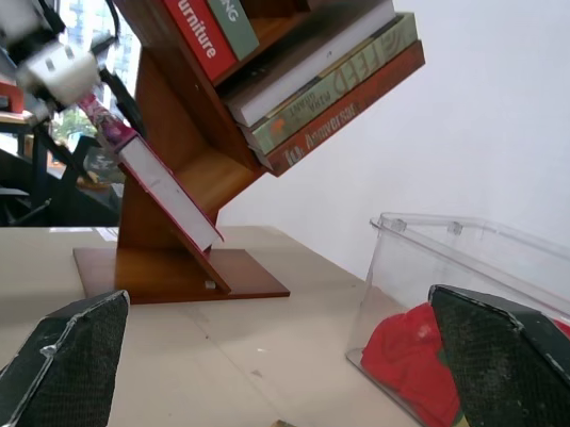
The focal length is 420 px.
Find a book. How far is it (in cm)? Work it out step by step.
Pixel: (397, 36)
Edges: (249, 144), (414, 25)
Apparent span = √((414 - 249)² + (144 - 25)²) = 203 px
Actual span ≈ 25.5 cm
Depth = focal length · actual span / apparent span = 420 · 25.5 / 203 = 52.8 cm
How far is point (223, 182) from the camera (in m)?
0.57
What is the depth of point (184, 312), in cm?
54.0
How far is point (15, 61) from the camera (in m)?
0.40
